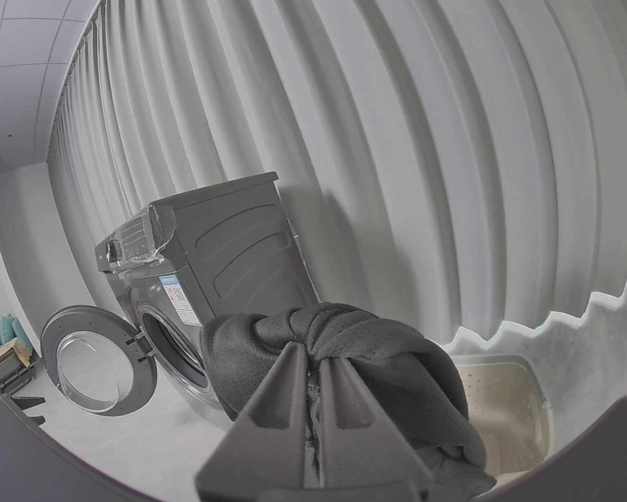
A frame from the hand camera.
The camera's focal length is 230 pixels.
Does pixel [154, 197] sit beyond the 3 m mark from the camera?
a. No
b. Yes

a

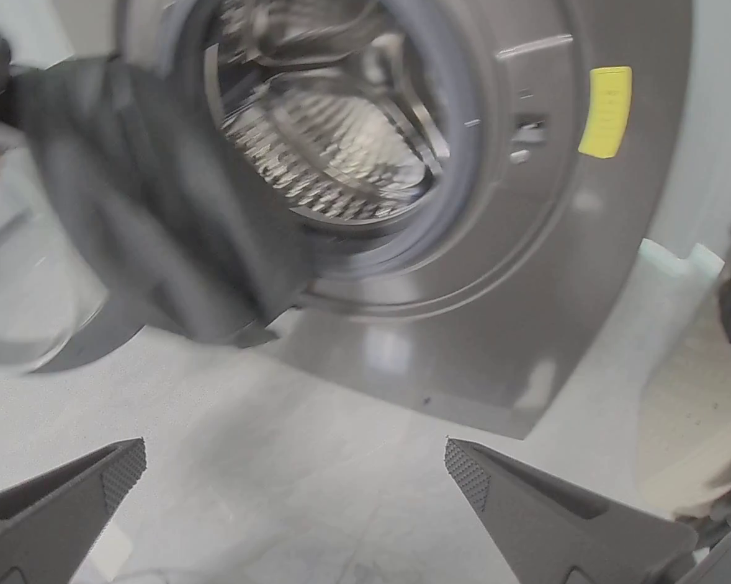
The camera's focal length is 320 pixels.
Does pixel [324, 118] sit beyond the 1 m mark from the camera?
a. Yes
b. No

b

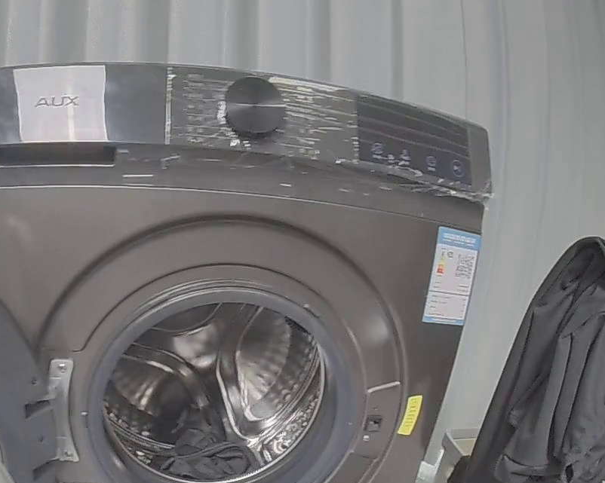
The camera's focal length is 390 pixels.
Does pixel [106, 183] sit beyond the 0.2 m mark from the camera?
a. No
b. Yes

b

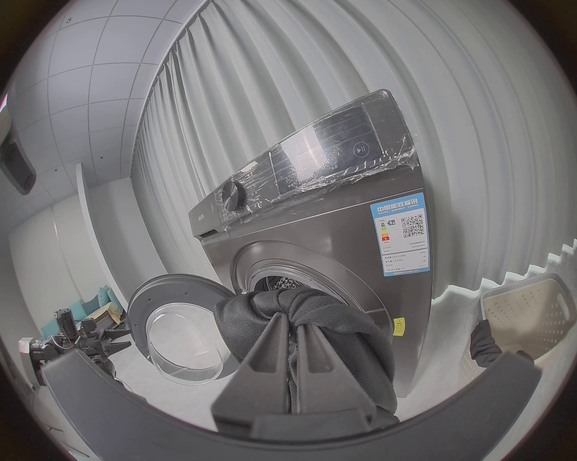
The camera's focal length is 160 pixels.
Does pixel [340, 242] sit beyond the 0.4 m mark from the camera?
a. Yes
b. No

b

